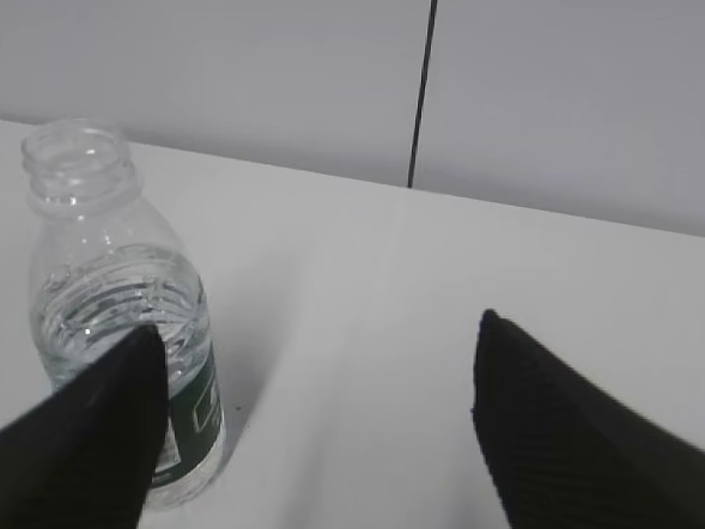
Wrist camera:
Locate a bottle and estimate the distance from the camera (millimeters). 109,272, 200 millimetres
